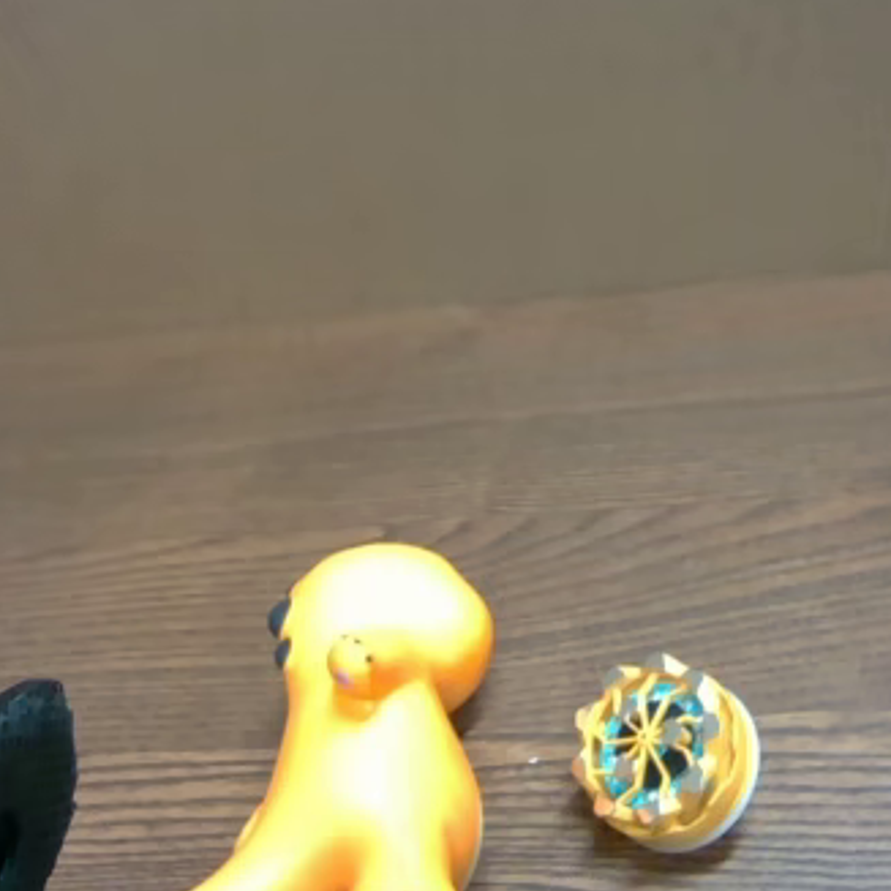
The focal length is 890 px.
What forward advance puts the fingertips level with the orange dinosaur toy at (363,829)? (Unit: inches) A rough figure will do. approx. 3 in
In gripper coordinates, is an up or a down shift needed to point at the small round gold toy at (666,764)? down
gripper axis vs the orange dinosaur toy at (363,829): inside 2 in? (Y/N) N
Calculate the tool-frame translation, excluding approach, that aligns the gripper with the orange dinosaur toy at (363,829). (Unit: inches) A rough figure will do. left by 1 in / down by 4 in
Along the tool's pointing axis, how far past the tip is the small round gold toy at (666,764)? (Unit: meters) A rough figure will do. approx. 0.11 m
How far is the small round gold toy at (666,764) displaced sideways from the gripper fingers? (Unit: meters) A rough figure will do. right by 0.04 m
